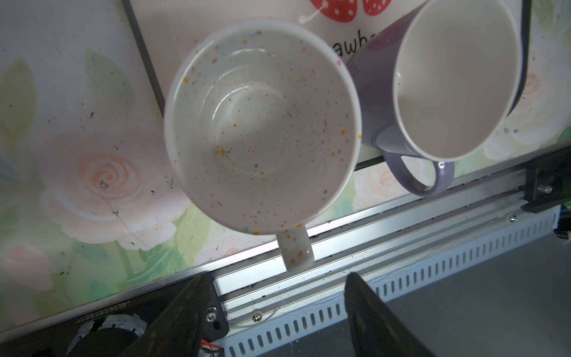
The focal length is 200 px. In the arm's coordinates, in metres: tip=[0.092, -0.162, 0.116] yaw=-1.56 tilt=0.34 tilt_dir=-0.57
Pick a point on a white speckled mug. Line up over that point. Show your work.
White speckled mug: at (262, 123)
Where the gripper would land: (255, 206)
Offset right in the image ≈ 0.006 m
Offset up in the image ≈ 0.074 m
Image right, in the arm's axes = (cos(yaw), sin(yaw)) = (cos(-1.56), sin(-1.56)) = (0.011, -1.000)
Image up, in the arm's axes = (-sin(yaw), cos(yaw)) = (1.000, 0.011)
Move = offset right · image right + offset up · image up = 0.006 · (0.011, -1.000) + 0.074 · (1.000, 0.011) = (0.074, -0.005) m
Target = tip + move = (0.092, -0.162) + (0.074, -0.005) = (0.166, -0.167) m
Length of the move = √(0.074² + (-0.005)²) = 0.074 m
Lined up to begin with (within 0.02 m)? 0.074 ≥ 0.02, so no
